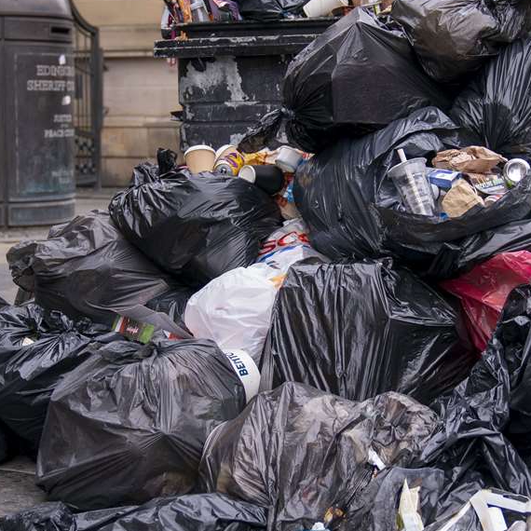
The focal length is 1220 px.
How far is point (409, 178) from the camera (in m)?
3.79
